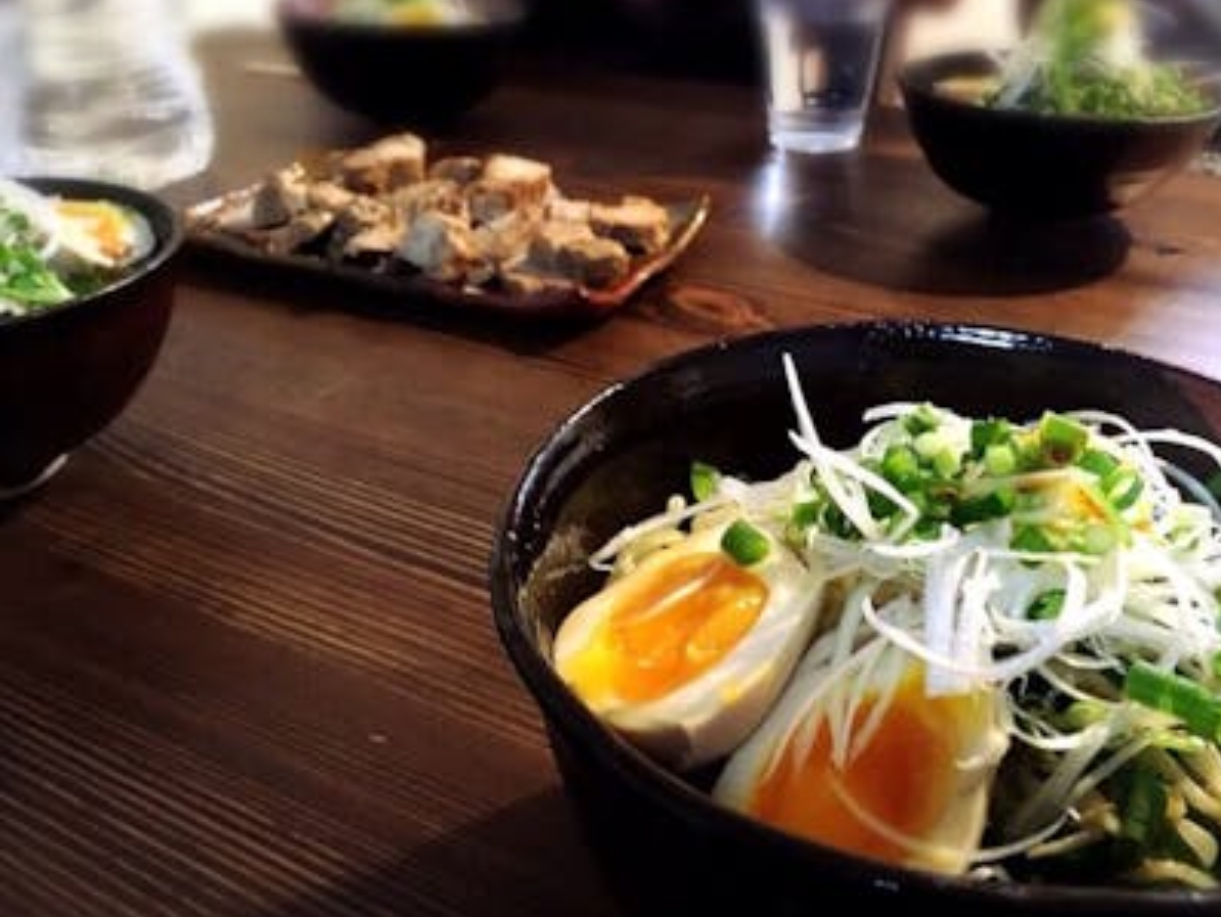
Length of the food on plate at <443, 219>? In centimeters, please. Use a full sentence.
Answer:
Physically, the food on plate at <443, 219> is about 22.7 cm in length.
